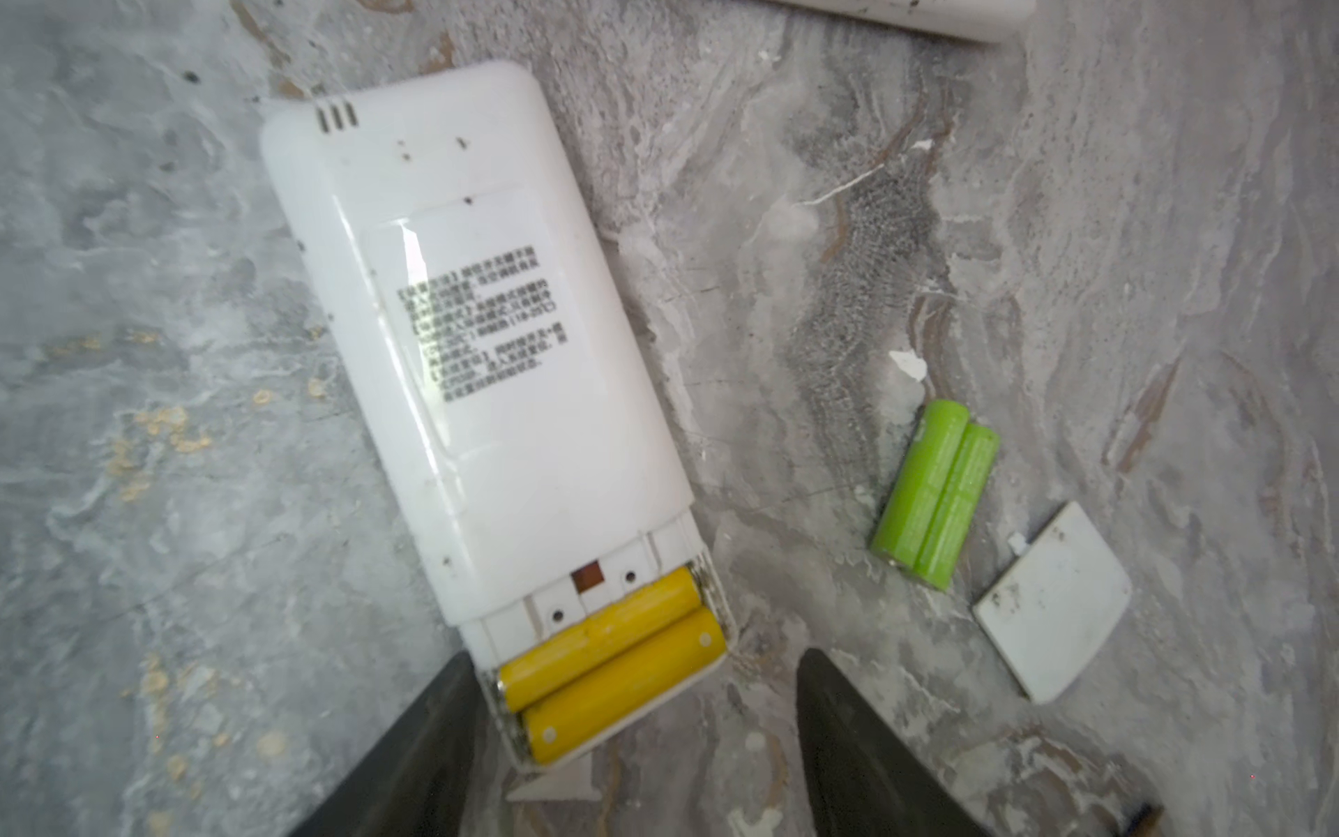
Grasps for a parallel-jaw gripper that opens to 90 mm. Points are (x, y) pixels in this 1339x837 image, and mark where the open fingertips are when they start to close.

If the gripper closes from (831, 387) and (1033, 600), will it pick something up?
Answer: No

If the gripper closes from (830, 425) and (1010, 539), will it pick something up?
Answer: Yes

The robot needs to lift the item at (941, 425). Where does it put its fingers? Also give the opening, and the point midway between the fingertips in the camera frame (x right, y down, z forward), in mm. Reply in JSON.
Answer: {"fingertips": [[863, 448], [977, 529]], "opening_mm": 43, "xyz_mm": [78, 20, 128]}

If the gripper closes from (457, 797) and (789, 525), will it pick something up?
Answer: No

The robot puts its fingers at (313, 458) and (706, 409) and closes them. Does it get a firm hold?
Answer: Yes

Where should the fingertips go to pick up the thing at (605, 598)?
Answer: [[336, 495], [676, 350]]

